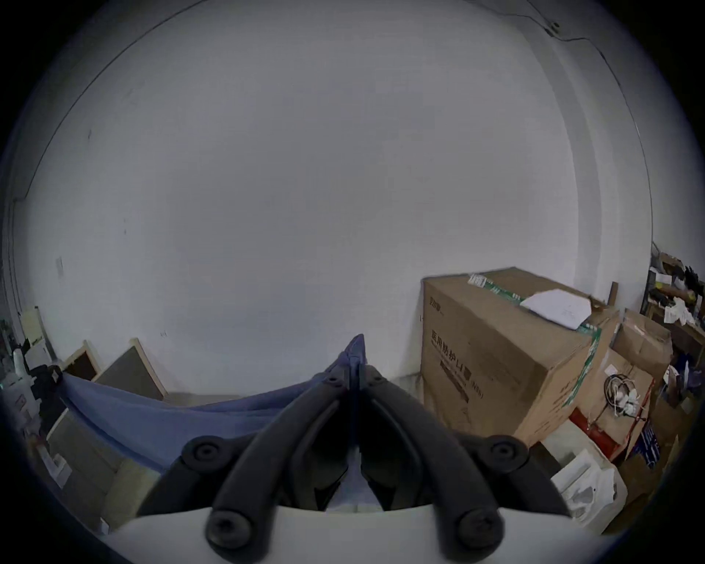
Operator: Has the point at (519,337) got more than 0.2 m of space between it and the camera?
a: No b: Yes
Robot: b: Yes
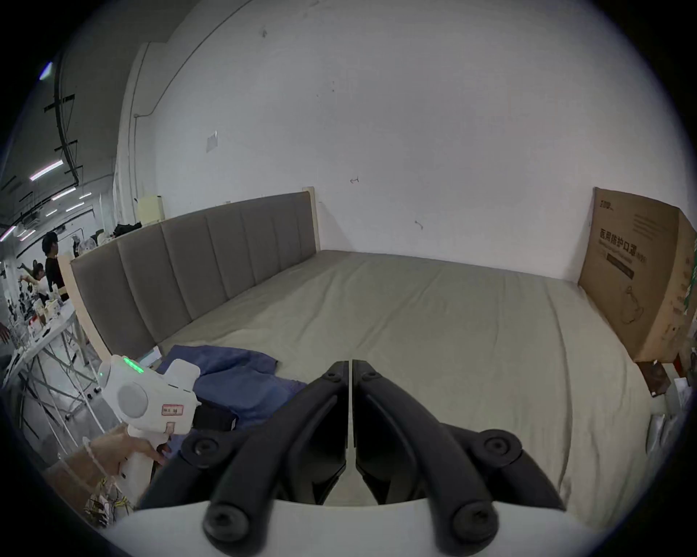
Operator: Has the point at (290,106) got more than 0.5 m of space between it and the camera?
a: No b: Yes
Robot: b: Yes
